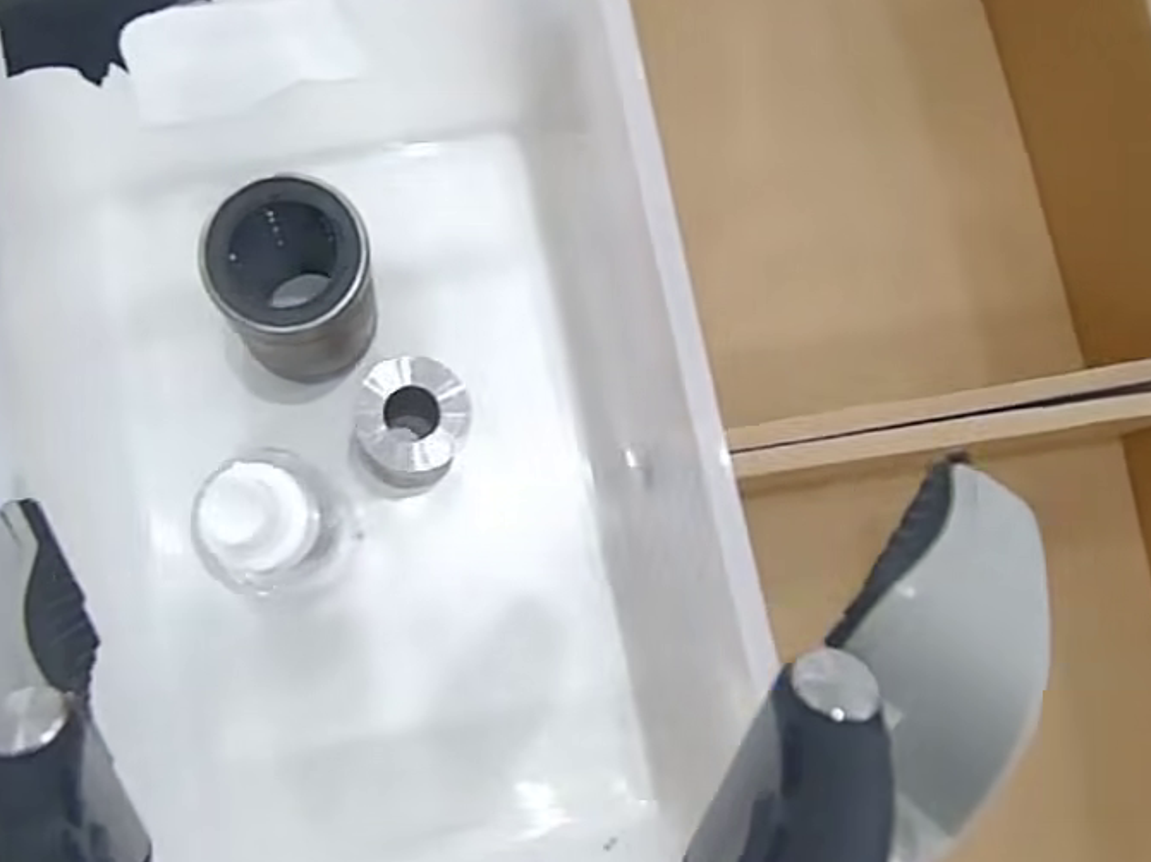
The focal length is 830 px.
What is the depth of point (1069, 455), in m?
0.323
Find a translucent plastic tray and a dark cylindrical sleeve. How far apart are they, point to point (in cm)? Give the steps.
Translucent plastic tray: at (505, 248), depth ≈ 32.6 cm
Dark cylindrical sleeve: at (287, 275), depth ≈ 28.9 cm
Offset across the image ≈ 8.1 cm
Depth offset = 32.6 − 28.9 = 3.7 cm
Total distance = √(offset across the image² + depth offset²) = √(8.1² + 3.7²) = 8.9 cm
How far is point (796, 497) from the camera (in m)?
0.316
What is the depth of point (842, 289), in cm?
32.7
